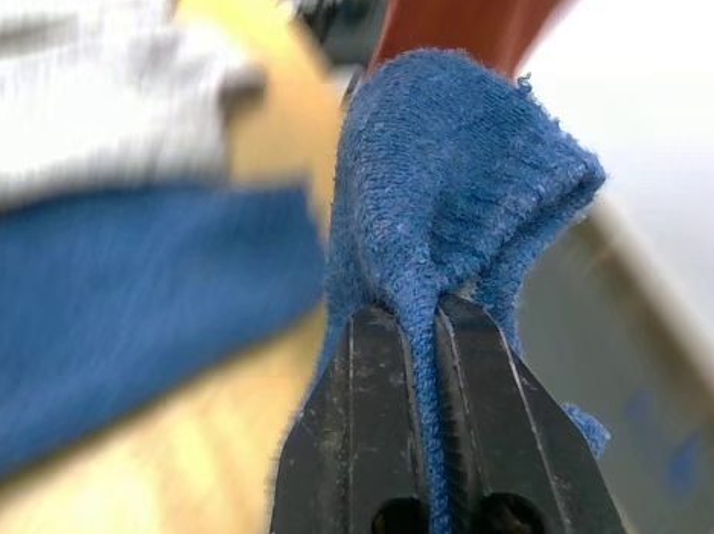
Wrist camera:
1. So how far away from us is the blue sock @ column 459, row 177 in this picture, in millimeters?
111
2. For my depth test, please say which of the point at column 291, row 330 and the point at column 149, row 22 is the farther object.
point at column 149, row 22
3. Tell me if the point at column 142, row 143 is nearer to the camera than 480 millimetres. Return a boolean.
true
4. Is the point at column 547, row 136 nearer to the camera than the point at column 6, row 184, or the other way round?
point at column 547, row 136
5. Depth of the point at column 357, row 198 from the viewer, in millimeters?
105
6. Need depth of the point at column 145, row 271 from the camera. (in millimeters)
187
